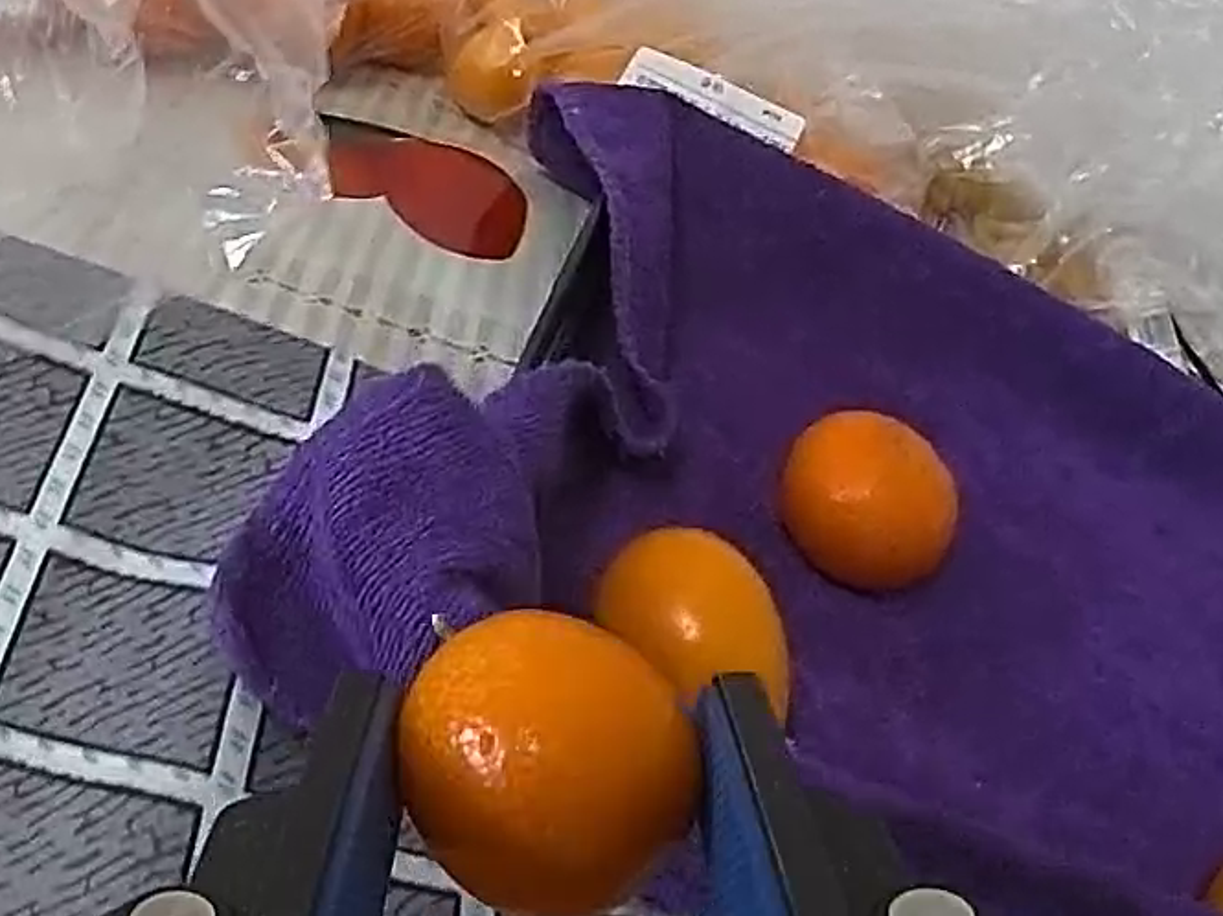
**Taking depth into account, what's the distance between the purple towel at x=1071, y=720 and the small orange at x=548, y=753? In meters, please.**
0.181 m

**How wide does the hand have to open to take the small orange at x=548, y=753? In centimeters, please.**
3.0 cm

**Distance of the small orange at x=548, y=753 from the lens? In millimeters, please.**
102 mm

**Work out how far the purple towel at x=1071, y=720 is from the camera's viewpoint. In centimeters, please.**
23.3 cm

